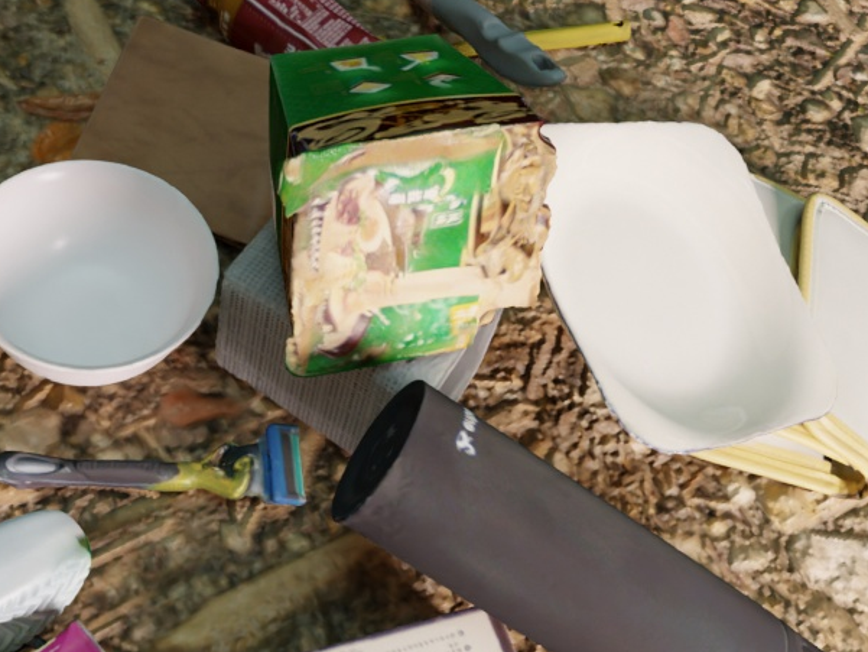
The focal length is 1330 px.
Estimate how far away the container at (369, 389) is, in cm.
63.5
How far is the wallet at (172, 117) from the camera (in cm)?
70.6
